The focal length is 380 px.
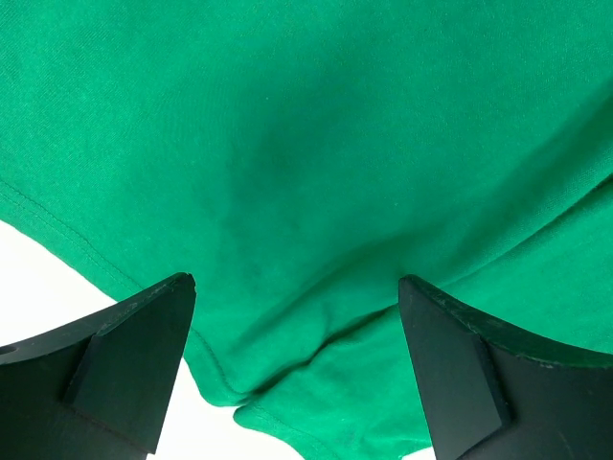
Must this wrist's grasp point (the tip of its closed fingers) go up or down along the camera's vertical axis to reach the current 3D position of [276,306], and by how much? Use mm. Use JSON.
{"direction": "down", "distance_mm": 21}

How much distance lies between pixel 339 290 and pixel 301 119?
8.3 centimetres

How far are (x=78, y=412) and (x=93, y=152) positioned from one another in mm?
128

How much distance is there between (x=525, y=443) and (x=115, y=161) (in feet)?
0.580

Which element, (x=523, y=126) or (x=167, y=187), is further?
(x=167, y=187)

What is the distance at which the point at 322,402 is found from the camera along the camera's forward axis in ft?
0.699

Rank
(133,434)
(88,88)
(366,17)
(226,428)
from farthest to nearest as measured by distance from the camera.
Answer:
(226,428), (88,88), (366,17), (133,434)

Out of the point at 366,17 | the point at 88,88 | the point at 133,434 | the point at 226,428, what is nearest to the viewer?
the point at 133,434

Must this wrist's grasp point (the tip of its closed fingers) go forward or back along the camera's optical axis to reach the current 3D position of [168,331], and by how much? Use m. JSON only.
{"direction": "back", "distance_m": 0.027}

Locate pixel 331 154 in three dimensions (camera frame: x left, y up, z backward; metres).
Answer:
(-0.009, 0.033, -0.151)

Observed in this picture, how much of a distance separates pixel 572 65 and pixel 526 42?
0.68 inches

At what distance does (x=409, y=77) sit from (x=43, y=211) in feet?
0.605

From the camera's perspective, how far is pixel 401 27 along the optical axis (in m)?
0.125

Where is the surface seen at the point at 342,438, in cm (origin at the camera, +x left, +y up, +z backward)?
(-2.0, -12.3, -22.6)

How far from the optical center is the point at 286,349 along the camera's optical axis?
0.204 m

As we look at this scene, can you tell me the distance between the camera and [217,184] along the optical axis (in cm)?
16.6

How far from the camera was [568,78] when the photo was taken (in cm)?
12.4

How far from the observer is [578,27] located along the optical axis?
4.60 inches

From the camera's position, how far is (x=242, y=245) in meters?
0.181

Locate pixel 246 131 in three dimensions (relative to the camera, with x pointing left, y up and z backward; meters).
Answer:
(0.025, 0.042, -0.152)

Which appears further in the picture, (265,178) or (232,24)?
(265,178)

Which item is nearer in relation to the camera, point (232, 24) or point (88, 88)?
point (232, 24)

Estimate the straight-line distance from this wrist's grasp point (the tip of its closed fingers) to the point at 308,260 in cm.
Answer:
3.1

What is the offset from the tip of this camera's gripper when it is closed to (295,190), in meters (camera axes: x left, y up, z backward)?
(0.000, 0.036, -0.012)

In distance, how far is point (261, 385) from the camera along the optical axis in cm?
21.9

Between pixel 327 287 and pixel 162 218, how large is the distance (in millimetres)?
86

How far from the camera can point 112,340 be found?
3.50 inches
